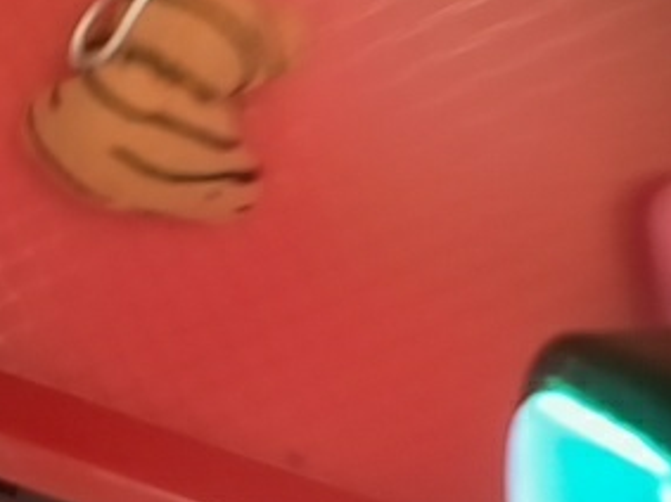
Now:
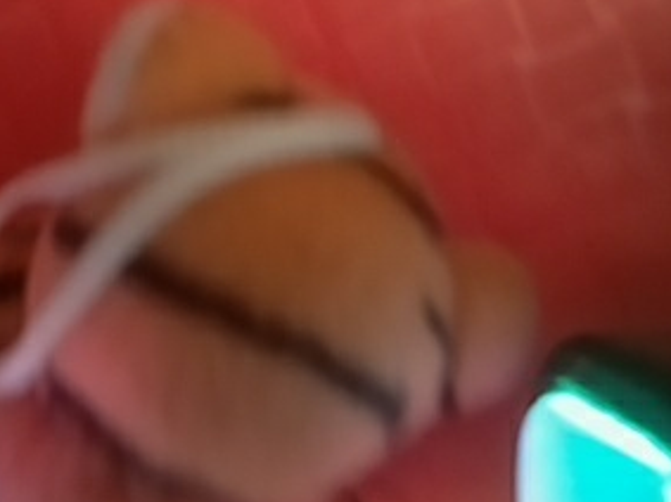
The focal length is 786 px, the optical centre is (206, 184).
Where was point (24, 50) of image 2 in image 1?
out of view
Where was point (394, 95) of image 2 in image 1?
out of view
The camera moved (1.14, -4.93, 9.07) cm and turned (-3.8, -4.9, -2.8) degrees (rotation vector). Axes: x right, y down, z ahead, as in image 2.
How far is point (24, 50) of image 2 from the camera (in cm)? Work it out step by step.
In image 1: out of view, so can't triangulate
Depth: about 7.9 cm
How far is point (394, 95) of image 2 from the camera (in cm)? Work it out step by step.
In image 1: out of view, so can't triangulate
Depth: about 7.5 cm
